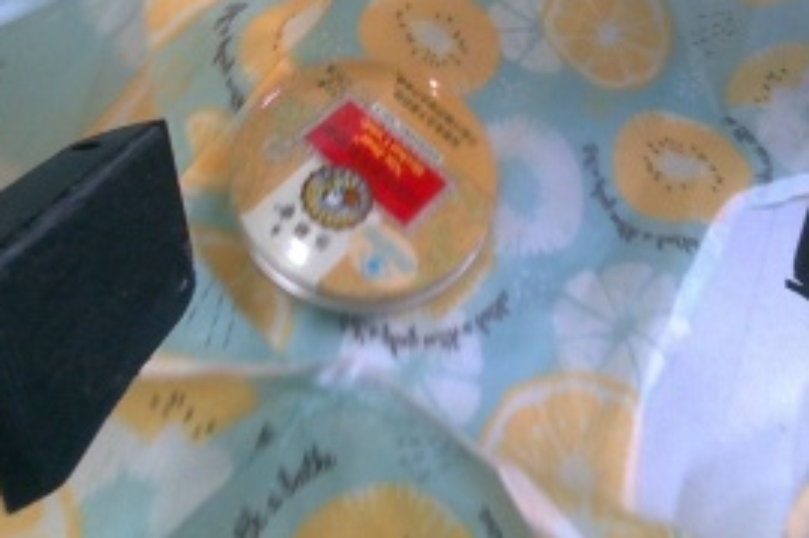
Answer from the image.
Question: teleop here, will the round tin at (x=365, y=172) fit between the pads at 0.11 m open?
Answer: yes

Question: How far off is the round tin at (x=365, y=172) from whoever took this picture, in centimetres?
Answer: That's 17.0 cm.

